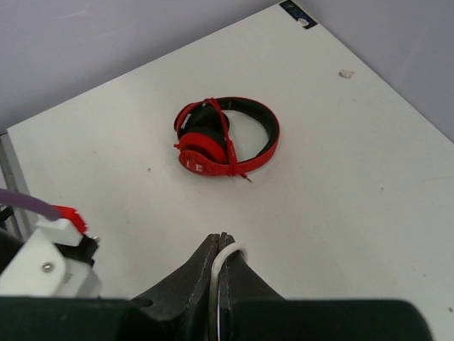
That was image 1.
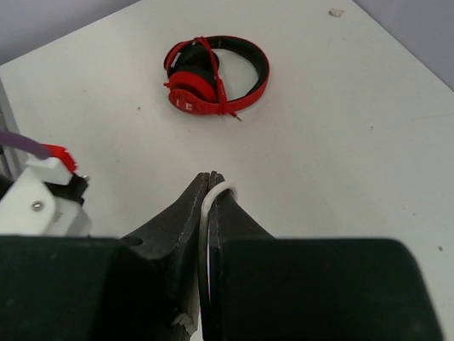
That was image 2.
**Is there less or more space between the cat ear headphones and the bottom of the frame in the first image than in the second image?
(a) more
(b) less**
(b)

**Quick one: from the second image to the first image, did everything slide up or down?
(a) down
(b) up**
(a)

